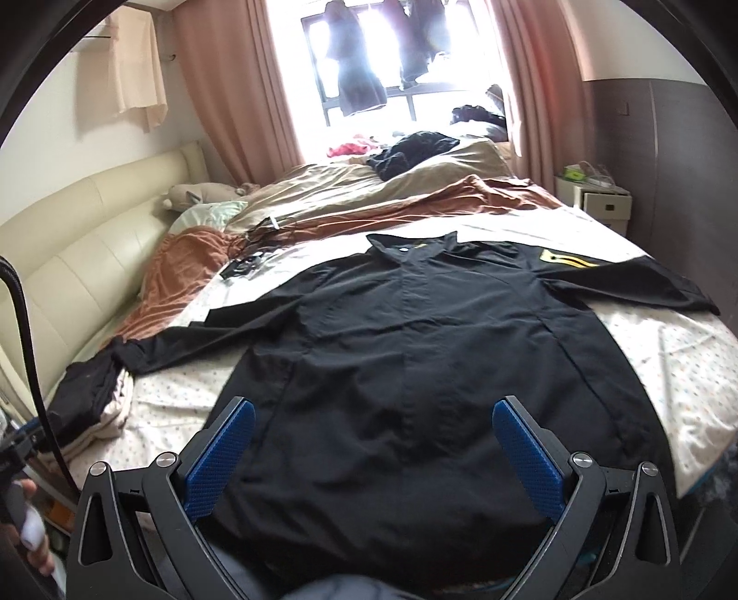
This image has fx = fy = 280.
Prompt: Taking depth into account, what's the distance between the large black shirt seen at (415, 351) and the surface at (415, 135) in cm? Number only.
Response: 126.2

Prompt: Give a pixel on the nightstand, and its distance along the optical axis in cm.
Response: (596, 198), 104.9 cm

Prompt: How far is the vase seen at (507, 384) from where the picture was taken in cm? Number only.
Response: not found

